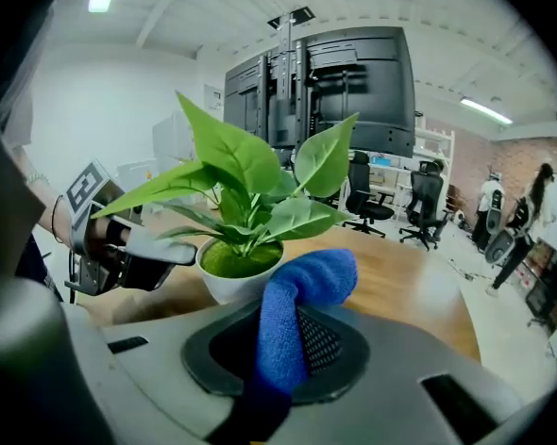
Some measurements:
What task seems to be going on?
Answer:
The gripper seems to be using a blue cloth to wipe the plant or the table.
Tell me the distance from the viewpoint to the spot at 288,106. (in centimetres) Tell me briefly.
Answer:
Roughly 60.1 cm from the viewpoint.
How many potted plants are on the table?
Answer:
There is one potted plant on the table.
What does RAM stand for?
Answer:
Random access memory
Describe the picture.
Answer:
A wide-angle view from a gripper shows a blue cloth in front of a green potted plant on a wooden table, with large screens, office chairs and people in the room behind.
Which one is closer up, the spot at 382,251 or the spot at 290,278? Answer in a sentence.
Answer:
The spot at 290,278 is closest.
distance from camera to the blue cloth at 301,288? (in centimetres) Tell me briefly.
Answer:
9.8 cm or so.
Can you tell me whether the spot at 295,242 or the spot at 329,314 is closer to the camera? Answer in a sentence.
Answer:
It's the spot at 329,314.
